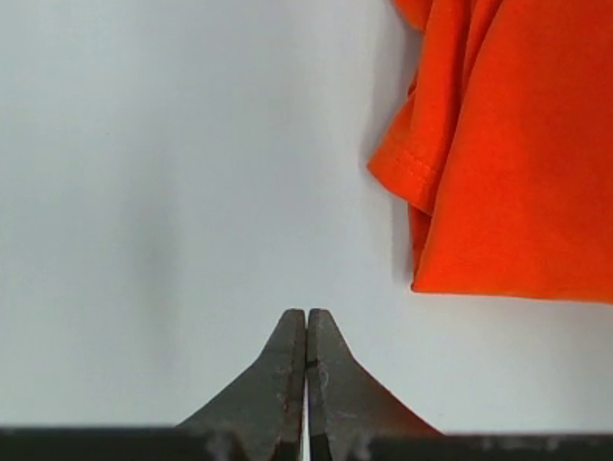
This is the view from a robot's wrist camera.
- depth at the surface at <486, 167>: 0.25 metres
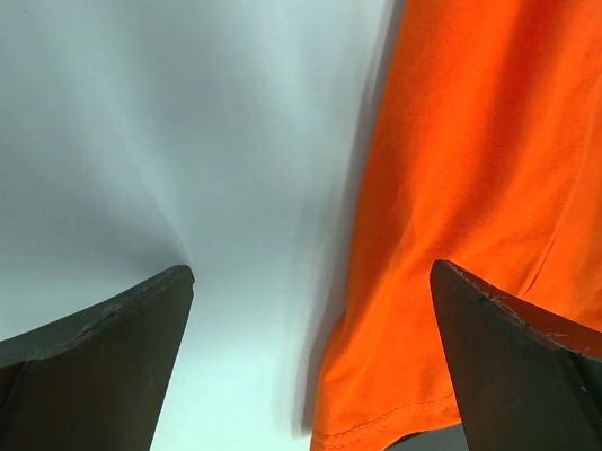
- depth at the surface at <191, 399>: 0.17 metres
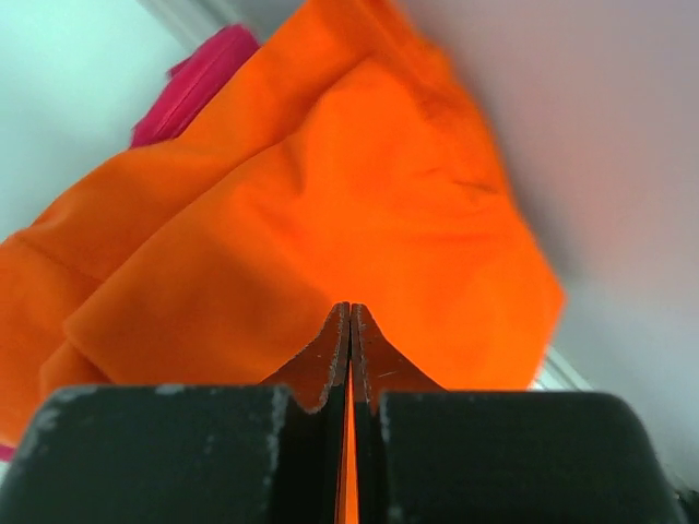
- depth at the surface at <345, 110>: 0.18 metres
